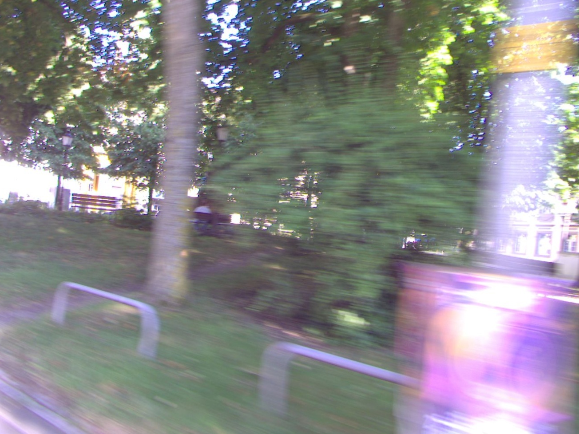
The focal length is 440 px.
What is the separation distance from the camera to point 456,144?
505 cm

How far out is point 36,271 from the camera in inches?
298

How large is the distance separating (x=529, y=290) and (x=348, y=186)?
2.49 metres

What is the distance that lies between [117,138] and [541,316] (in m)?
33.8

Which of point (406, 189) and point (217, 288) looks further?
point (217, 288)

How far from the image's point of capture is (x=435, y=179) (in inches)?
178

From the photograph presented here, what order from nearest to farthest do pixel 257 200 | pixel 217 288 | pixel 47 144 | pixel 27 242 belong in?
pixel 257 200, pixel 217 288, pixel 27 242, pixel 47 144

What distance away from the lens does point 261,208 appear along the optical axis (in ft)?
14.1

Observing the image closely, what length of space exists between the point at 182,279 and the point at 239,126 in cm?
207

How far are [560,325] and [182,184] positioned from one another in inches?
177

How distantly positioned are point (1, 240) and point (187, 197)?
7.54 meters

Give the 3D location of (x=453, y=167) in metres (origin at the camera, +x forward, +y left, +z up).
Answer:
(4.89, -1.84, 0.53)

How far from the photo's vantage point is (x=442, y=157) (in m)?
5.08

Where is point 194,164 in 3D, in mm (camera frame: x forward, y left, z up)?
(5642, 1210, 638)

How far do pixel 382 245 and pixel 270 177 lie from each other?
1.76 m

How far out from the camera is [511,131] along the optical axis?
1996 mm

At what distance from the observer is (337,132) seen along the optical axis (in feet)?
15.6

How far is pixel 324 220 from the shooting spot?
401cm

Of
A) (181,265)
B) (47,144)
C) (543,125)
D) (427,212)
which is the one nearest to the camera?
(543,125)

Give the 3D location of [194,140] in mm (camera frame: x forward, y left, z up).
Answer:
(5611, 1202, 923)

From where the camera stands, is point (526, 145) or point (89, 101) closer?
point (526, 145)

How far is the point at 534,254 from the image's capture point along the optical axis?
196 cm

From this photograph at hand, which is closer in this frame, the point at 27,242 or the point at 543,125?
the point at 543,125
